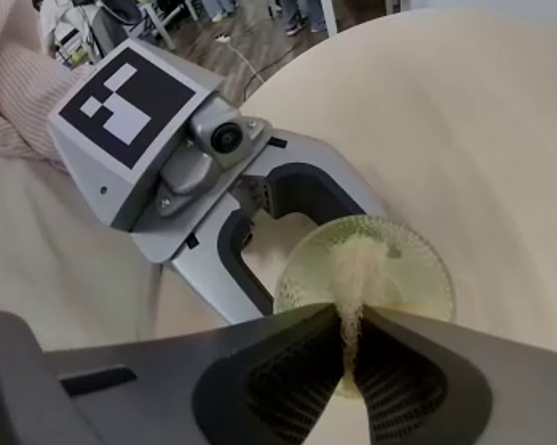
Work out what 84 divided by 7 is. 84 divided by 7 is 12.
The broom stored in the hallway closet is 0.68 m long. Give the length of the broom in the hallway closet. The broom is 0.68 m long.
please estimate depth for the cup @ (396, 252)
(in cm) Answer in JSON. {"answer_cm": 10.9}
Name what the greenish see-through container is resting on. The pale round table
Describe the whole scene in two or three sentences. Dark gripper fingers in the foreground pinch a pale, stringy item over a greenish, textured, see-through container. A second grey gripper with a black-and-white square marker and a camera reaches in beside the container, over a pale round table. A person in a pink knitted top is partly visible at the left, and people's legs, cables and a wooden floor can be seen in the background.
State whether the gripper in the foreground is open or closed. Closed on a pale, stringy item
